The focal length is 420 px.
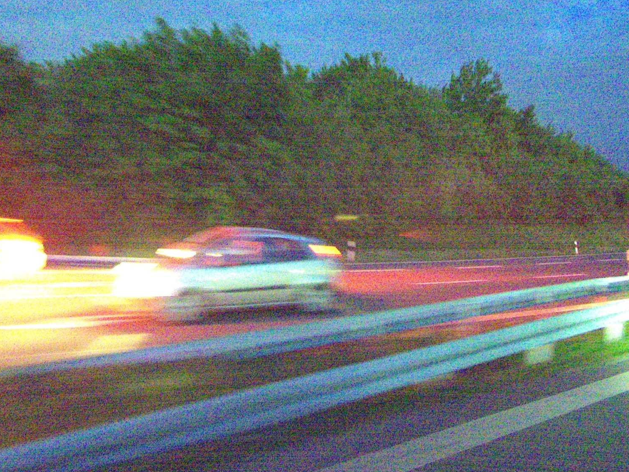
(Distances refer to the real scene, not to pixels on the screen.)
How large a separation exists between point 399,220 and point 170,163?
1554cm

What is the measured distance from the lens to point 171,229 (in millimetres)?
23429

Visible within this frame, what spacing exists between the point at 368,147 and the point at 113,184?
53.8ft

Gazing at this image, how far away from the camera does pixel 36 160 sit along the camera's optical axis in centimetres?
2168

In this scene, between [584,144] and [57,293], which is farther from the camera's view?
[584,144]

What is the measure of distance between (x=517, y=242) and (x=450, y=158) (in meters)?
9.92

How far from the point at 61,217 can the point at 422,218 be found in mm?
23084

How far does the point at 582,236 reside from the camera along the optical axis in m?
39.2

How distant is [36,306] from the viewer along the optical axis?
6.87 meters

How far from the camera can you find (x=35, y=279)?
9482 mm

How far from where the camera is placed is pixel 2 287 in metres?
8.33

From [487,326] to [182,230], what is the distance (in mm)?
19256

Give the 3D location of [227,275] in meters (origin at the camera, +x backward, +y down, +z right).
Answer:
(-6.59, 0.61, -1.40)

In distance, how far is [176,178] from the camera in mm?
24643

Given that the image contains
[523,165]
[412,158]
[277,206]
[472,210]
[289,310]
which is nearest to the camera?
[289,310]

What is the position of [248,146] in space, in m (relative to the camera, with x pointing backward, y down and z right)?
(-29.61, -6.22, -4.79)

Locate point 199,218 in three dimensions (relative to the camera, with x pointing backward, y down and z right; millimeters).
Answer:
(-24562, -1012, -6928)

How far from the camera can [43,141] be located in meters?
20.9

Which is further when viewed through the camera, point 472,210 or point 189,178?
point 472,210

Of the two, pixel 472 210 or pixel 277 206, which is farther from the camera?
pixel 472 210

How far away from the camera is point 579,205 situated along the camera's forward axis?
42.0 meters

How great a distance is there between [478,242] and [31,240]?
96.3 feet

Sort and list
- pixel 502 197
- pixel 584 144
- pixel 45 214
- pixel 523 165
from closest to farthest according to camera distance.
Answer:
pixel 45 214 < pixel 502 197 < pixel 523 165 < pixel 584 144
